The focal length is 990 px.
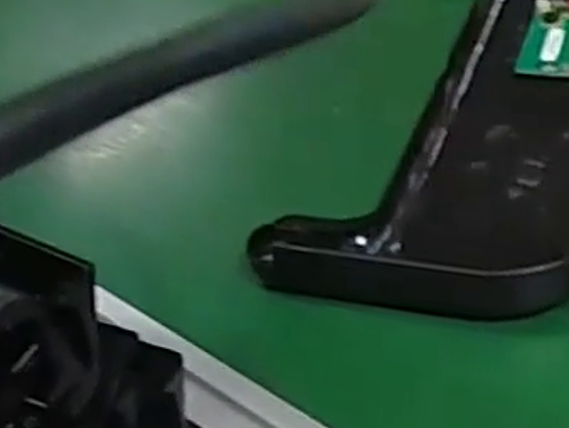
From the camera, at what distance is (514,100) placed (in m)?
0.715

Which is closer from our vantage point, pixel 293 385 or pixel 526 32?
pixel 293 385

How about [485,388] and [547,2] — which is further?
[547,2]

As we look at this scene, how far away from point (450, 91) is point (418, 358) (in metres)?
0.238

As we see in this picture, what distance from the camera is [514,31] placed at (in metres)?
0.794

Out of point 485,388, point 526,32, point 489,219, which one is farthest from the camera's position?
point 526,32

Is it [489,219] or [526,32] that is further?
[526,32]

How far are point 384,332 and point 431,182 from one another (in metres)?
0.125

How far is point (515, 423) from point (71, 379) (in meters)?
0.267

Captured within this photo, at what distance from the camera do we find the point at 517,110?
0.706 m

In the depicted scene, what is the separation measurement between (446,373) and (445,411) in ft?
0.071

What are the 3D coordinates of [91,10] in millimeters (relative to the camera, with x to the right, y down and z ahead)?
(-348, -366, 1777)

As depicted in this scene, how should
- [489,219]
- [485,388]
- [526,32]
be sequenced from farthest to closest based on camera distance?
1. [526,32]
2. [489,219]
3. [485,388]

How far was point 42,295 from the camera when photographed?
399 millimetres

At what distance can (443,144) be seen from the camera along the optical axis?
68.3 centimetres

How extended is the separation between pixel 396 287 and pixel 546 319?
86mm

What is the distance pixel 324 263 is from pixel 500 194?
145 millimetres

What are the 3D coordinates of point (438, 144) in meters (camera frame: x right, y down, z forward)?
(0.106, -0.048, 0.684)

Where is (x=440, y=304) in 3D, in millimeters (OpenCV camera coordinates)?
(89, 51, 566)

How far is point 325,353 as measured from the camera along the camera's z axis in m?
0.593

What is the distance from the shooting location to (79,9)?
5.749 ft

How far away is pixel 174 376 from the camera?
1.591ft

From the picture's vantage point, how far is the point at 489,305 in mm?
550
